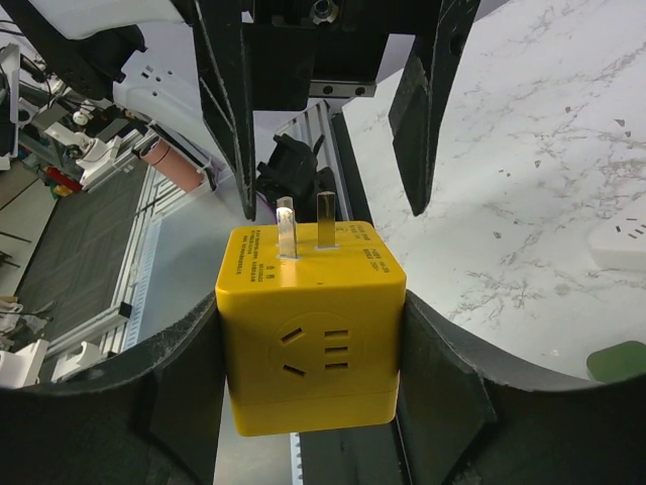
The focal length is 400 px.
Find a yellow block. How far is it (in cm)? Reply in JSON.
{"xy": [310, 322], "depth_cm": 12.1}
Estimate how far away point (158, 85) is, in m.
0.454
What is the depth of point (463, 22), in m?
0.183
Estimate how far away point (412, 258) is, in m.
0.500
